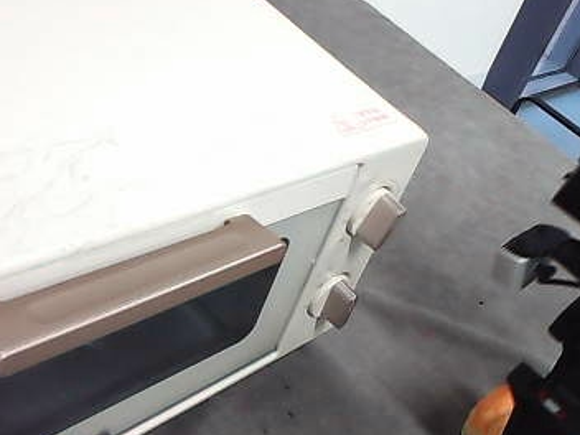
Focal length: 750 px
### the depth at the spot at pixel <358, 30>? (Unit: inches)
42.2 in

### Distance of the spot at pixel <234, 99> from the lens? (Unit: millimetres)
403 mm

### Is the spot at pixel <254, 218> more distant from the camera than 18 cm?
yes

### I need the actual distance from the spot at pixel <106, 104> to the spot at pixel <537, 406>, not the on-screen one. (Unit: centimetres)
30.7 cm

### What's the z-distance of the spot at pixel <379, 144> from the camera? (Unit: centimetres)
41.7 cm

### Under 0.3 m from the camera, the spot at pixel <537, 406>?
no

